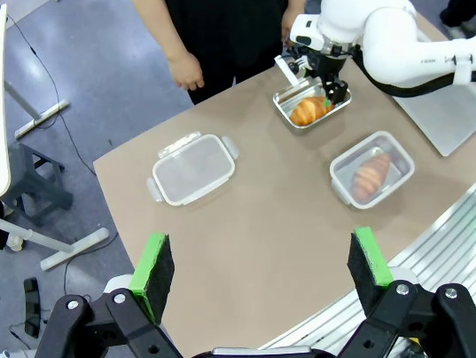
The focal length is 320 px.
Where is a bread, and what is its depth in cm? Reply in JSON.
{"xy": [308, 109], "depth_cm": 78.5}
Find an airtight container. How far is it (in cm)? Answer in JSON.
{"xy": [372, 170], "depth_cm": 73.7}
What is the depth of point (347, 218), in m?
0.714
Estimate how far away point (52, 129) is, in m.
1.875
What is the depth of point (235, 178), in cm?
76.1
